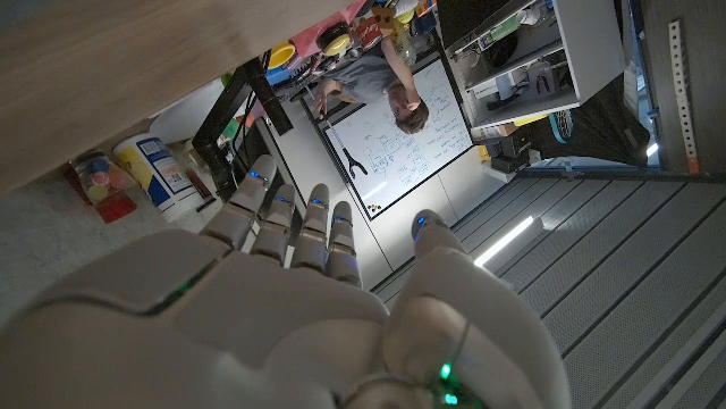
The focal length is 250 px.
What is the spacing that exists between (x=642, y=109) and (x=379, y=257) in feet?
6.88

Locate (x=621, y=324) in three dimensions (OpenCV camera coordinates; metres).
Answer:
(1.256, 0.501, 1.201)

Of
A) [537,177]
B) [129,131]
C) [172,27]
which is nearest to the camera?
[172,27]

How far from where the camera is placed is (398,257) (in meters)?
2.51

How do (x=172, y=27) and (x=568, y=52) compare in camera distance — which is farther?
(x=568, y=52)

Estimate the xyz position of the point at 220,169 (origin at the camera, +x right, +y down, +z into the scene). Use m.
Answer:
(-0.337, -0.092, 0.616)

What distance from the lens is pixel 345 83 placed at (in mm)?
1525

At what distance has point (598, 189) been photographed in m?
2.00

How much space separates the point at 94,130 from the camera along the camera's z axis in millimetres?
351

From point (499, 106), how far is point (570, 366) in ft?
6.16

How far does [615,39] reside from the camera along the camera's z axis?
1.51 meters

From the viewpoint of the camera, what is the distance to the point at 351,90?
1576 millimetres

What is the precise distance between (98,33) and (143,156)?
0.51m

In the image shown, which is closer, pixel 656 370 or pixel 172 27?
pixel 172 27

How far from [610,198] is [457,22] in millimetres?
1943

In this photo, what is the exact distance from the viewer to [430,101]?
6.842 feet

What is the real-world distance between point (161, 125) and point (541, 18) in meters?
1.99

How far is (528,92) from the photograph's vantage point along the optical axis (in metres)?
1.98

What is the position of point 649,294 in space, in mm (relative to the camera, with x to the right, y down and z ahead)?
(1436, 383, 1240)

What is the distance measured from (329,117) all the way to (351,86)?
1.272ft

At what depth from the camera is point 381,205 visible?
2.12 m

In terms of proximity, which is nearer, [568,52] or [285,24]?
[285,24]

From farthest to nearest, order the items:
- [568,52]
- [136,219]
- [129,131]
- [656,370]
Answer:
[568,52]
[656,370]
[136,219]
[129,131]
